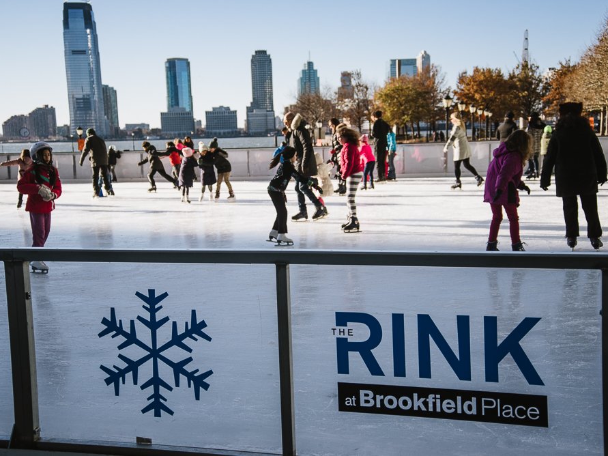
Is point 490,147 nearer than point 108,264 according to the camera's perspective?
No

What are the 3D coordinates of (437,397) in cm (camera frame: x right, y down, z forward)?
(46, 58, 239)

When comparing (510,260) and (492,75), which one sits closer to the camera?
(510,260)

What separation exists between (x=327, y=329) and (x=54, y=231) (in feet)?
29.4

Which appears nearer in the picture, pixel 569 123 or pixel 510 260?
pixel 510 260

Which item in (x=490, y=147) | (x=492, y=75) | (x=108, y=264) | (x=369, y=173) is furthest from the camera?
(x=492, y=75)

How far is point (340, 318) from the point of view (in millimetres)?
2405

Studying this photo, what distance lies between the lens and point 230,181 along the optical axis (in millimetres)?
22245

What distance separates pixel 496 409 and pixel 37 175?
5.63m

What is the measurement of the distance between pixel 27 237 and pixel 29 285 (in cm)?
778

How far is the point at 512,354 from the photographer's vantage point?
226cm

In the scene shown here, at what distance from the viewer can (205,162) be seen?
13991 mm

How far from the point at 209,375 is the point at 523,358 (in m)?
1.12

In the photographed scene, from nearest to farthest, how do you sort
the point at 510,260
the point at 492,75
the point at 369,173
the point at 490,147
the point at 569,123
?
1. the point at 510,260
2. the point at 569,123
3. the point at 369,173
4. the point at 490,147
5. the point at 492,75

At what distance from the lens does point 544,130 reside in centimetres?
1585

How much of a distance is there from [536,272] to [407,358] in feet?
1.66

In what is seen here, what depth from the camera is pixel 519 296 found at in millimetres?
2268

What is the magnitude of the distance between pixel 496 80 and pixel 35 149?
241 ft

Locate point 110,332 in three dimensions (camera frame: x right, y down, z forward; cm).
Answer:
(-72, 39, 260)

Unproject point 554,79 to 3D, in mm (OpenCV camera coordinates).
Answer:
(27016, -16016, 75724)

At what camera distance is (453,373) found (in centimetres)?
235

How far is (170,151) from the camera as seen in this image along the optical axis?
1718 cm

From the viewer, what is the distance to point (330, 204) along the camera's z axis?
13.4 m
